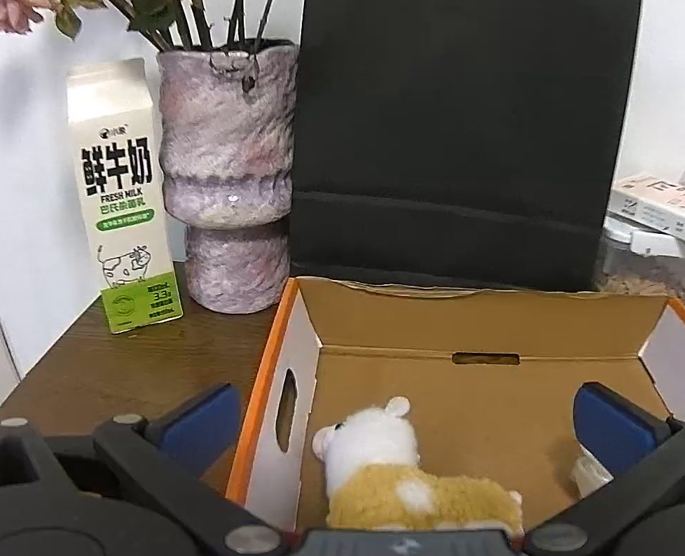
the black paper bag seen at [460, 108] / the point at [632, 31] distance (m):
0.141
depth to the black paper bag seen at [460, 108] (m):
0.362
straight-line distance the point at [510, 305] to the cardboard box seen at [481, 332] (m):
0.033
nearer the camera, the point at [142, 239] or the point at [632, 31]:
point at [632, 31]
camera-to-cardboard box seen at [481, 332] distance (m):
0.413
